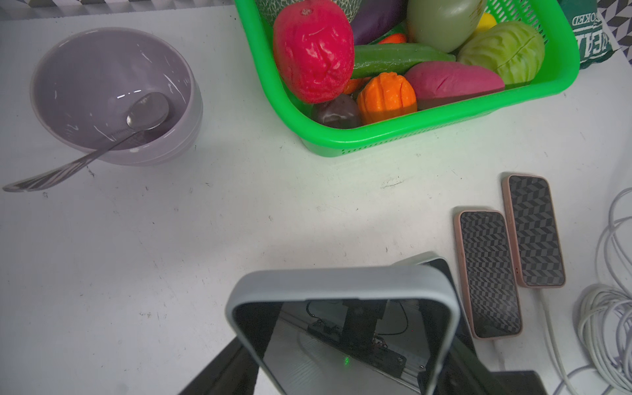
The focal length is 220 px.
**Next: the phone at (342, 284) or point (128, 210), which is closer to the camera?**
phone at (342, 284)

**Is the distance from the camera to point (244, 216) greater than the distance to point (502, 185)? Write 1 for yes and 0 for no.**
0

**point (153, 60) or point (508, 312) nearer to camera**
point (153, 60)

**Could you figure out which of point (482, 147) and point (356, 212) is farther away?**
point (482, 147)

**Point (356, 212) to the phone at (342, 284), how far, in metres? Roughly is fine. Just the number.**
0.22

